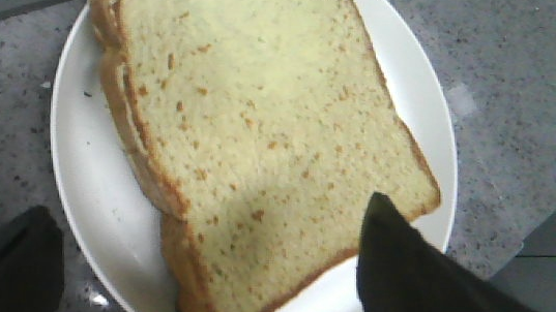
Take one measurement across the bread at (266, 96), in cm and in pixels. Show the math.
Physical size ≈ 10.5 cm
Edge pixels: (129, 159), (372, 49)
Size in the image = sqrt((372 - 129)^2 + (159 - 49)^2) = 267 px
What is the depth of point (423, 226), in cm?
23.5
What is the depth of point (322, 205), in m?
0.19
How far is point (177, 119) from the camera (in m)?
0.17
